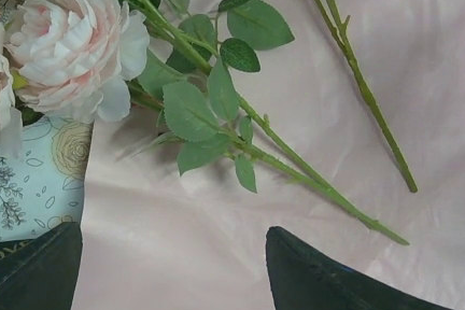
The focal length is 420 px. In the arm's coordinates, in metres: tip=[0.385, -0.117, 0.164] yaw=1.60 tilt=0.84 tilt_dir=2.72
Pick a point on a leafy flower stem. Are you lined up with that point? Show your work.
Leafy flower stem: pixel (330, 16)
Spot straight below the gripper: (77, 182)
Gap right in the image ≈ 0.208 m
Gap up in the image ≈ 0.125 m
Image right, in the arm's axes = (cos(yaw), sin(yaw)) = (cos(1.60), sin(1.60)) = (-0.029, 1.000)
Image up, in the arm's axes = (-sin(yaw), cos(yaw)) = (-1.000, -0.029)
Move = gap right × image right + gap up × image up = 0.208 × (-0.029, 1.000) + 0.125 × (-1.000, -0.029) = (-0.131, 0.204) m
Goal = tip + move = (0.385, -0.117) + (-0.131, 0.204) = (0.254, 0.087) m
Length of the move = √((-0.131)² + 0.204²) = 0.242 m
Lined up (within 0.02 m)? 0.242 ≥ 0.02, so no
